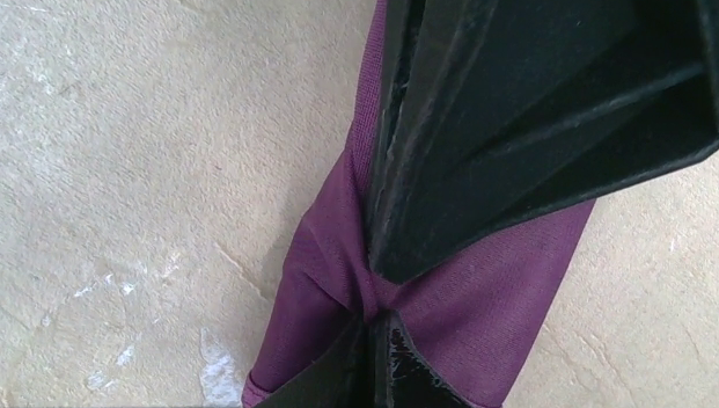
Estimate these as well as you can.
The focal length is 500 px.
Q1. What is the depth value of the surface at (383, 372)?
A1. about 96 mm

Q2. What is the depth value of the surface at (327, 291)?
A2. about 136 mm

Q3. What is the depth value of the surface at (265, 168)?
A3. about 138 mm

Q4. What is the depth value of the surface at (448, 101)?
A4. about 82 mm

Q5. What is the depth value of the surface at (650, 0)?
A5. about 77 mm

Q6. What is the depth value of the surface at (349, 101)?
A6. about 137 mm

